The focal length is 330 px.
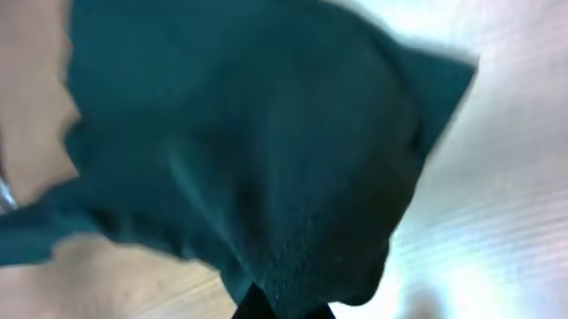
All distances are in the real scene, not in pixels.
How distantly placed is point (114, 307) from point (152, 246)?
17.5cm

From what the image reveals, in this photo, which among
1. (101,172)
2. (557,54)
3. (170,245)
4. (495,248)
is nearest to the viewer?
(557,54)

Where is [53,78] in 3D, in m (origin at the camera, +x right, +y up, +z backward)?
(-0.379, 0.133, -0.535)

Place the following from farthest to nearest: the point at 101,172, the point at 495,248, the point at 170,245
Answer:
the point at 101,172 → the point at 170,245 → the point at 495,248

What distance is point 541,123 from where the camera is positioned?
1.040ft

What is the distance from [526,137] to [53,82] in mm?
665

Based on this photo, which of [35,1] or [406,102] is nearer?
[406,102]

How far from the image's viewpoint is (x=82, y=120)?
0.522m

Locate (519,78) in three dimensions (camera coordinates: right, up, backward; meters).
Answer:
(0.231, 0.079, -0.319)

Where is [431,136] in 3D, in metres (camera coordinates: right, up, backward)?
(0.158, 0.025, -0.350)

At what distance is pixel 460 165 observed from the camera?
0.346 metres

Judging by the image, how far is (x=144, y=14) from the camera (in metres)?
0.442

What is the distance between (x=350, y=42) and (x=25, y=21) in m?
0.544

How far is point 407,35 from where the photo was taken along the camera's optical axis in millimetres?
348

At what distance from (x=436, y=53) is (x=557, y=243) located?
22.7 centimetres

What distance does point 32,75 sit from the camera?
55.2 centimetres

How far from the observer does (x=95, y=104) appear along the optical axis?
50.6 cm

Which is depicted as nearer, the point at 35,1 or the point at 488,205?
the point at 488,205

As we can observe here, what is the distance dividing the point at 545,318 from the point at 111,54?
2.069 ft

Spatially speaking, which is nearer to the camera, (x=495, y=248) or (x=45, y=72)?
(x=495, y=248)

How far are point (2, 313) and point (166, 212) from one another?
52.9cm

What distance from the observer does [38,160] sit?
1.886 ft

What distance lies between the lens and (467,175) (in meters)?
0.345
